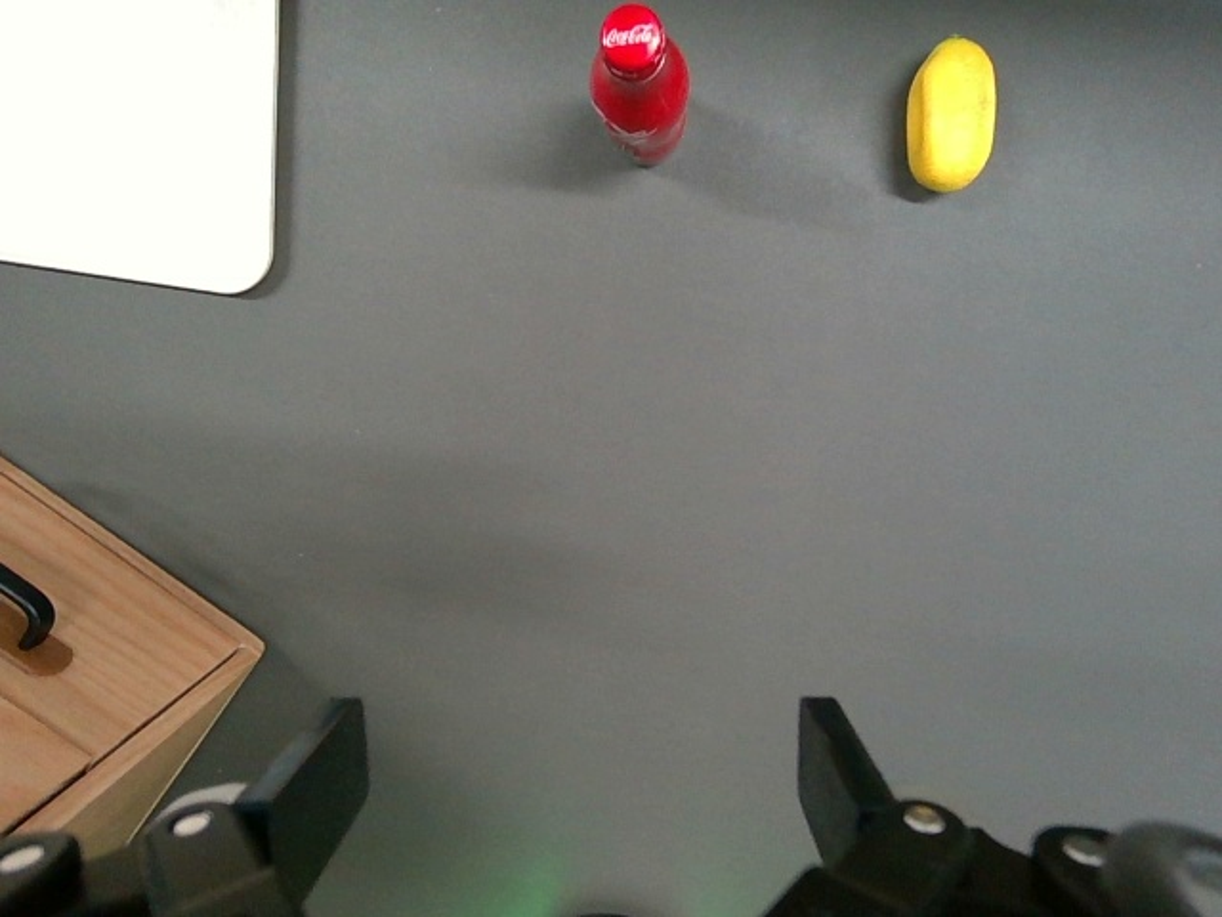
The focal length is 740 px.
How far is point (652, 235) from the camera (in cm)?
50.0
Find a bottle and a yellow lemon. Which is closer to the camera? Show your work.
Bottle: pixel (638, 75), depth: about 32.0 cm
Yellow lemon: pixel (951, 96), depth: about 42.8 cm
Comparison: 32.0 < 42.8
Closer to the camera: bottle
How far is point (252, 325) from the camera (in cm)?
53.0
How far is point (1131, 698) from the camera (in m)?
0.562
